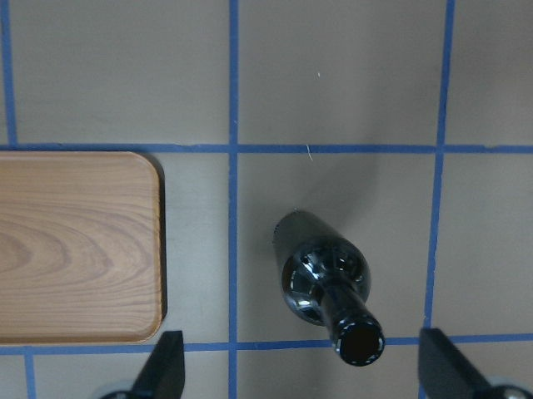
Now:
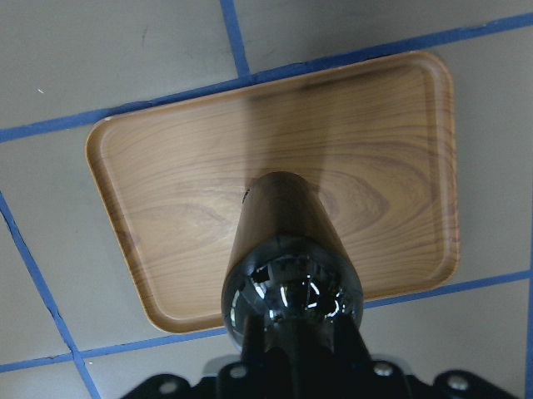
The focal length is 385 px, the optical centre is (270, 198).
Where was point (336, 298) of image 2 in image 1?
out of view
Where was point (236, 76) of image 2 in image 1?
[6, 142]
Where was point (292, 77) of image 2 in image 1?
[48, 152]
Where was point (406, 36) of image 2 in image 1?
[134, 142]
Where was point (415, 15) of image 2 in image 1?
[141, 129]
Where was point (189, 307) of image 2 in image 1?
out of view
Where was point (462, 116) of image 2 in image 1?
[173, 206]
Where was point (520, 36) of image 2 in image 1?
[215, 158]
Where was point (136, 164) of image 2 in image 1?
out of view
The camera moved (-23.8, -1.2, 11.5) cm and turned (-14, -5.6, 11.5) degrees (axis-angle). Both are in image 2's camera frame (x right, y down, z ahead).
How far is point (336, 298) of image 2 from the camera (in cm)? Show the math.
In image 1: out of view, so can't triangulate
Estimated depth ≈ 19.1 cm
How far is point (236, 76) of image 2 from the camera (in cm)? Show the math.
In image 1: (6, 142)
Lens distortion: small
Corrected for the turn = (6, 142) rotated by (14, 5.6, -11.5) degrees = (32, 99)
Parallax in x = 32 - 236 = -204 px
Pixels from centre = 32 - 270 = -238 px
Depth = (focal length · move right - pixels from centre · move ahead) / parallax = (385 · (-23.8) - (-238) · 11.5) / (-204) = (-9163 - (-2737)) / (-204) = -6426 / (-204) = 31.5 cm
